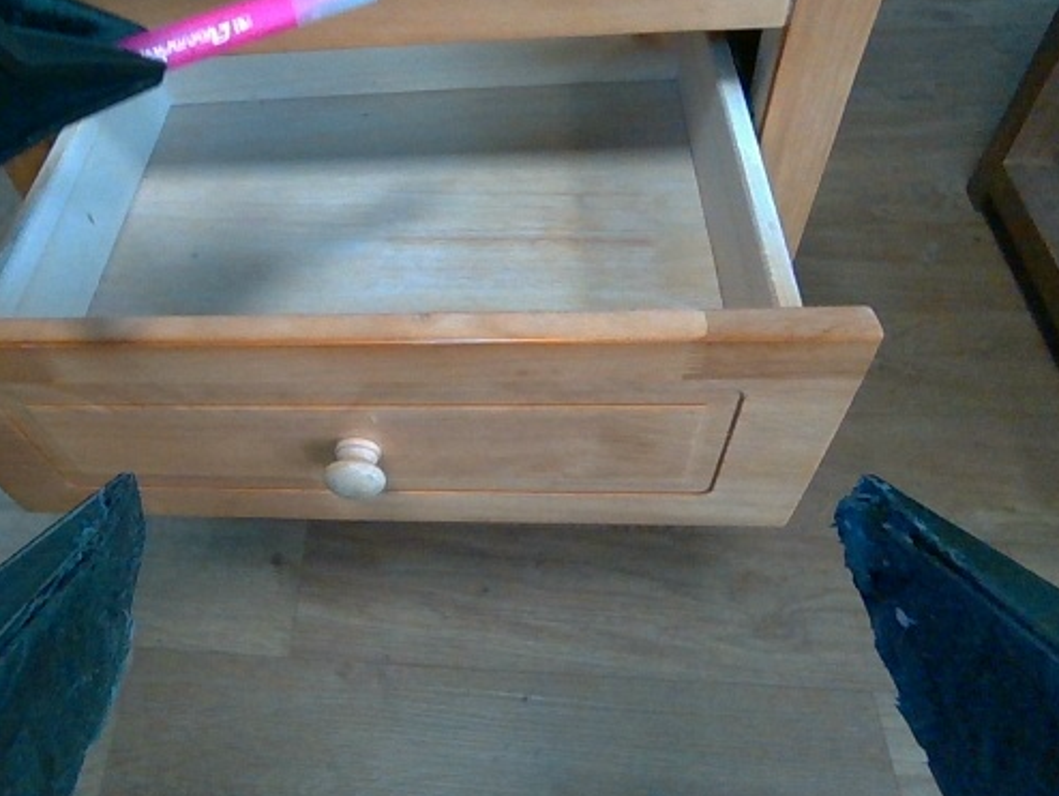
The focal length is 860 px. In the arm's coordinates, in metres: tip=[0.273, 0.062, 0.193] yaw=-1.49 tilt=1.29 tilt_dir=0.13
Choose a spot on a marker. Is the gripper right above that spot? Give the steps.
Marker: at (258, 13)
Spot straight below the gripper: below the picture
Gap right in the picture: about -0.069 m
Gap up in the picture: about 0.217 m
Picture right, in the arm's axes = (cos(yaw), sin(yaw)) = (cos(-1.49), sin(-1.49)) = (0.081, -0.997)
Picture up, in the arm's axes = (-sin(yaw), cos(yaw)) = (0.997, 0.081)
Move = gap right * picture right + gap up * picture up = -0.069 * (0.081, -0.997) + 0.217 * (0.997, 0.081) = (0.211, 0.086) m
Target = tip + move = (0.273, 0.062) + (0.211, 0.086) = (0.484, 0.148) m
Length of the move = sqrt(0.211^2 + 0.086^2) = 0.228 m
Lined up (within 0.02 m)? 0.228 >= 0.02, so no
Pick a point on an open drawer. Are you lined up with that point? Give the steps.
Open drawer: at (365, 380)
Spot straight below the gripper: below the picture
Gap right in the picture: about -0.047 m
Gap up in the picture: about 0.143 m
Picture right, in the arm's axes = (cos(yaw), sin(yaw)) = (cos(-1.49), sin(-1.49)) = (0.081, -0.997)
Picture up, in the arm's axes = (-sin(yaw), cos(yaw)) = (0.997, 0.081)
Move = gap right * picture right + gap up * picture up = -0.047 * (0.081, -0.997) + 0.143 * (0.997, 0.081) = (0.139, 0.058) m
Target = tip + move = (0.273, 0.062) + (0.139, 0.058) = (0.412, 0.120) m
Length of the move = sqrt(0.139^2 + 0.058^2) = 0.151 m
Lined up (within 0.02 m)? 0.151 >= 0.02, so no
